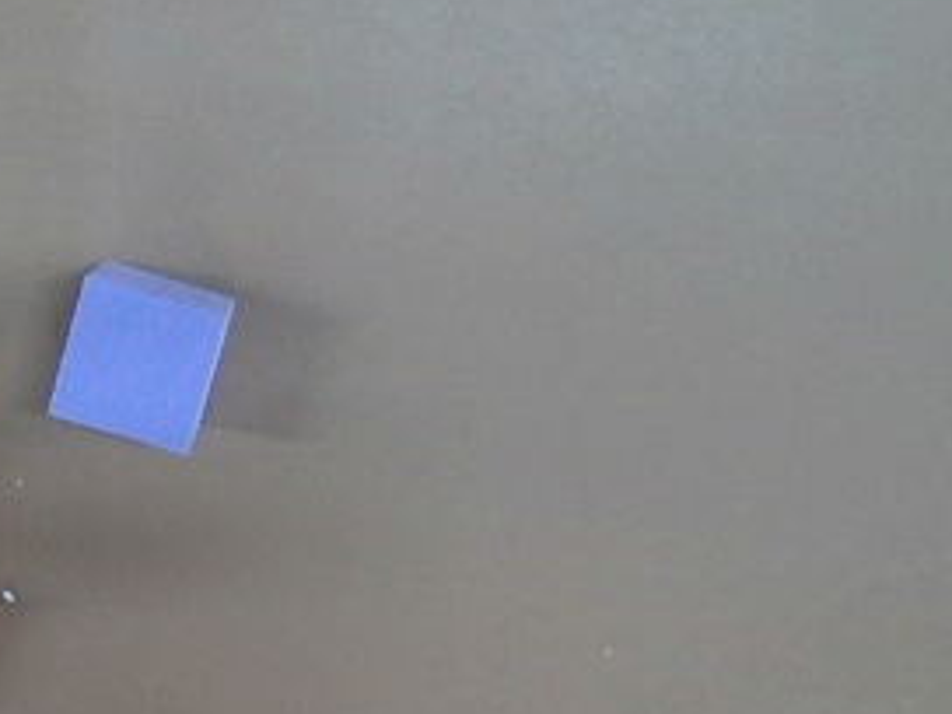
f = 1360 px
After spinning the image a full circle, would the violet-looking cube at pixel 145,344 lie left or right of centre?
left
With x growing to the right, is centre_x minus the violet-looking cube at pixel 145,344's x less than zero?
no
